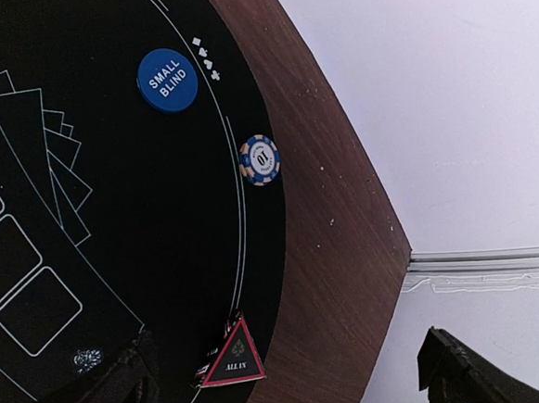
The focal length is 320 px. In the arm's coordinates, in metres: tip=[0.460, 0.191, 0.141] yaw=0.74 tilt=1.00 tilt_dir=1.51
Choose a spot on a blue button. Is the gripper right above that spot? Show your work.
Blue button: at (167, 77)
Going straight down, the gripper lands at: (143, 304)
Gap right in the picture ~ 0.002 m
Gap up in the picture ~ 0.154 m
Picture right, in the arm's axes = (cos(yaw), sin(yaw)) = (cos(0.74), sin(0.74)) = (0.738, 0.674)
Picture up, in the arm's axes = (-sin(yaw), cos(yaw)) = (-0.674, 0.738)
Move = gap right * picture right + gap up * picture up = 0.002 * (0.738, 0.674) + 0.154 * (-0.674, 0.738) = (-0.102, 0.115) m
New position = tip + move = (0.460, 0.191) + (-0.102, 0.115) = (0.358, 0.306) m
Length of the move = sqrt((-0.102)**2 + 0.115**2) = 0.154 m
Lined up (within 0.02 m)? 0.154 >= 0.02, so no
